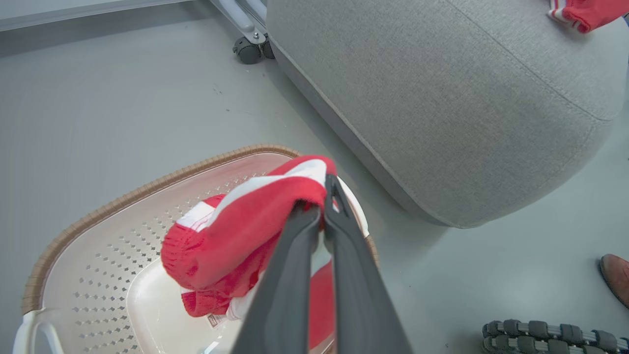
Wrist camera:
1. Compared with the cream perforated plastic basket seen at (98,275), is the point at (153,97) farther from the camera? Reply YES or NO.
YES
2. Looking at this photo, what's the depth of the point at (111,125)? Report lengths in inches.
16.7
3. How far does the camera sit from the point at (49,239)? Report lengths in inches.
12.6
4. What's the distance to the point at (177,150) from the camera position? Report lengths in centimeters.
43.6
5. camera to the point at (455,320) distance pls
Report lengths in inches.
16.5
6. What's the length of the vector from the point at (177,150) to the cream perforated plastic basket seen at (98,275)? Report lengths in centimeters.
24.8
